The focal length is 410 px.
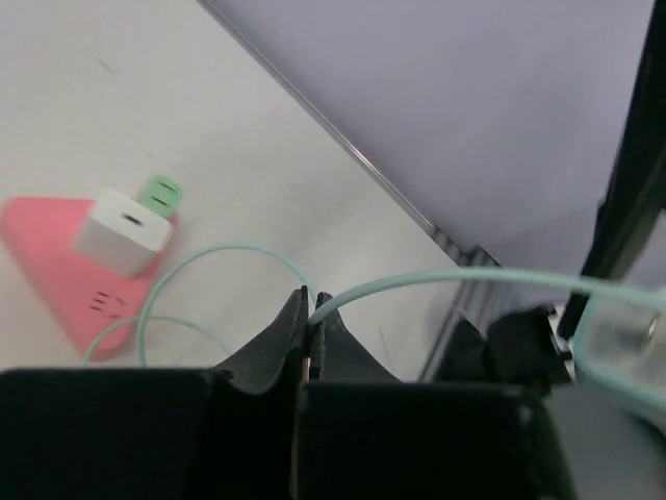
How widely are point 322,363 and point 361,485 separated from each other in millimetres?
54

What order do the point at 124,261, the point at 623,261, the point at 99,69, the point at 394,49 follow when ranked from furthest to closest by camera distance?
the point at 394,49
the point at 99,69
the point at 124,261
the point at 623,261

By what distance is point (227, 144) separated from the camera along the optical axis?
0.522 meters

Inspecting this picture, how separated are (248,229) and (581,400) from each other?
0.598m

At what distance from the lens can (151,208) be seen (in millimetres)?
322

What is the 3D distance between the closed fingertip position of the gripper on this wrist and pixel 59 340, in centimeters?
26.5

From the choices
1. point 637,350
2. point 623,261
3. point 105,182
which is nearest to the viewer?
point 637,350

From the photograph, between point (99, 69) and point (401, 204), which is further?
point (401, 204)

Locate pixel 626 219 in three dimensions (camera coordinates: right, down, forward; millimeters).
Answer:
(87, -10, 119)

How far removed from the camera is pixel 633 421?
706mm

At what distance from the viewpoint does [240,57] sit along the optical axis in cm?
63.9

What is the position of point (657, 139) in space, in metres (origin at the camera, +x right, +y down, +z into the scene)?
(0.094, -0.033, 0.116)

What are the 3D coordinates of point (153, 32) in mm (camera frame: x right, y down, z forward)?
(-246, -303, 556)

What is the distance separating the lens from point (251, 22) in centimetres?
71.2

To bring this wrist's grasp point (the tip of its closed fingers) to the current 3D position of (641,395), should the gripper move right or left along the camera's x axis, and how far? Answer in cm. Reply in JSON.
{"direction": "right", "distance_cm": 8.5}

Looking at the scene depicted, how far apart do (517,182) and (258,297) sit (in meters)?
0.453

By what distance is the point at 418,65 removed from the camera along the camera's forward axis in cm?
61.8

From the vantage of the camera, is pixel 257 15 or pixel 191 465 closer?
pixel 191 465

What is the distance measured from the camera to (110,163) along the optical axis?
0.415 meters

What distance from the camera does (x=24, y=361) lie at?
29.3 cm

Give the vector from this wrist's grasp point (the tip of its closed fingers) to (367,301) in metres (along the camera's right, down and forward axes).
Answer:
(0.052, 0.044, 0.363)

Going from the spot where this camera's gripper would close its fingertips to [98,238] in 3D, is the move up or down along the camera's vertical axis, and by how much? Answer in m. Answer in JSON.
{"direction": "up", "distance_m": 0.028}

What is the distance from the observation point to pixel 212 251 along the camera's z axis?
428 millimetres

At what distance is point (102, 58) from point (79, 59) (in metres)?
0.027

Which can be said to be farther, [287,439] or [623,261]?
[623,261]

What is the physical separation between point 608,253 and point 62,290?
0.332 m

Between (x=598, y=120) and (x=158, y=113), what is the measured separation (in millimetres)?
573
